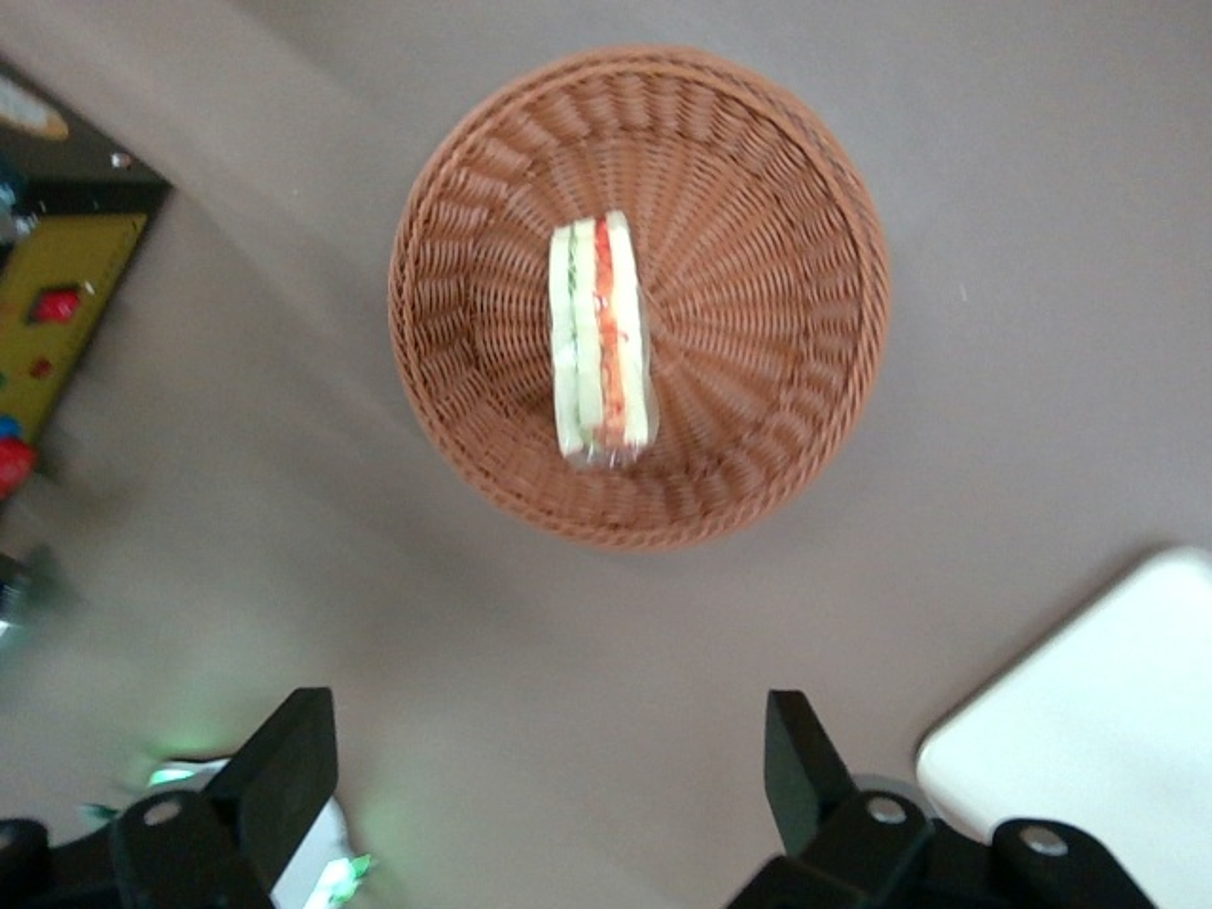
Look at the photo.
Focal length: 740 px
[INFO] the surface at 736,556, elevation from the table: 0 inches
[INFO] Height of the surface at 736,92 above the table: 2 inches
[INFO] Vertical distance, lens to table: 19 inches
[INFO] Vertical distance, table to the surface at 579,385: 4 inches
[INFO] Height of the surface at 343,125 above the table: 0 inches
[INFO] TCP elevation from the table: 14 inches
